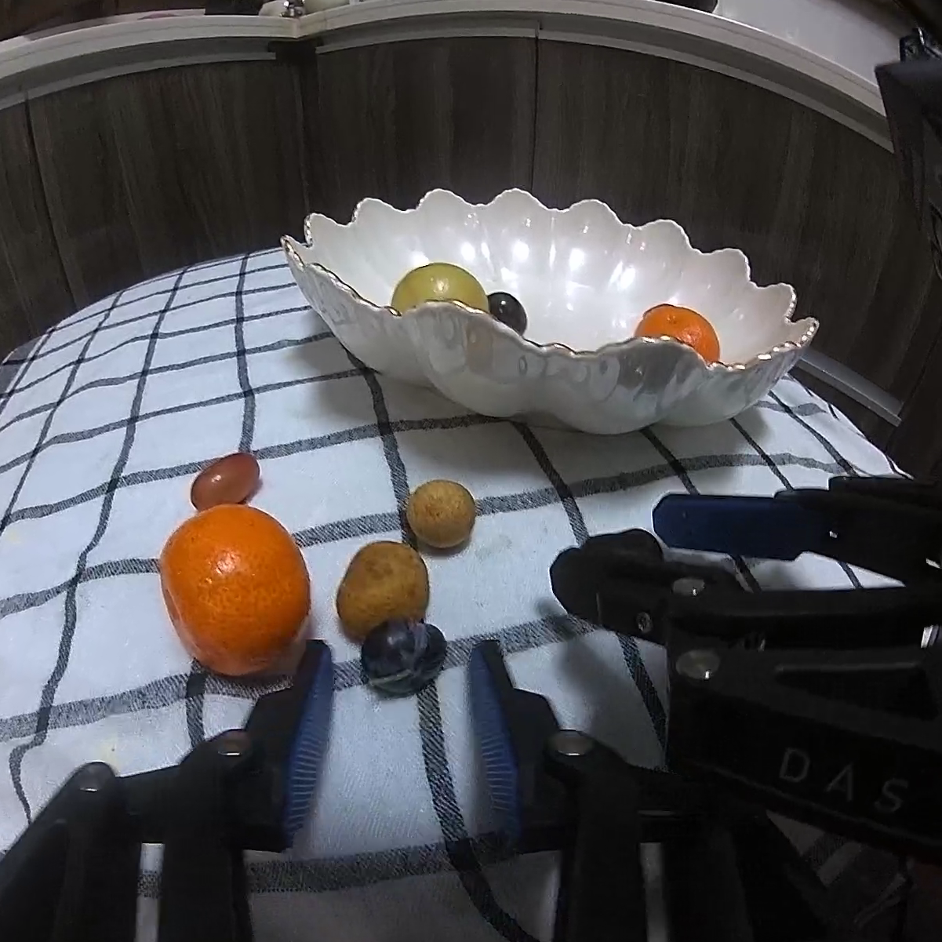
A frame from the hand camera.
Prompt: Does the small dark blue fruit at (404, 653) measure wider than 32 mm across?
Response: Nope.

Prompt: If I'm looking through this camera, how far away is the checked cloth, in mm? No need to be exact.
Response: 125 mm.

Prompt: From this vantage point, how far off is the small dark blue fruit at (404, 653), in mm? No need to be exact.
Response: 114 mm.

